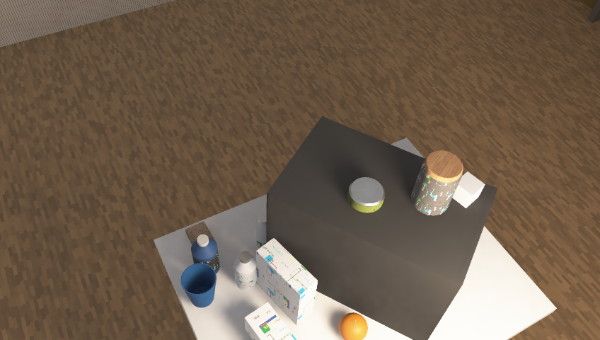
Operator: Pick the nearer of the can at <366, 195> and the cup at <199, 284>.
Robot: can
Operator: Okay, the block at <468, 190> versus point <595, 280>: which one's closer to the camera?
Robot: block at <468, 190>
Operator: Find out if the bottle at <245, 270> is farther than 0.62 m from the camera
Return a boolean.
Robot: True
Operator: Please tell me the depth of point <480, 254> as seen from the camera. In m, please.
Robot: 1.58
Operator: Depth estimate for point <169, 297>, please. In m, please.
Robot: 2.33
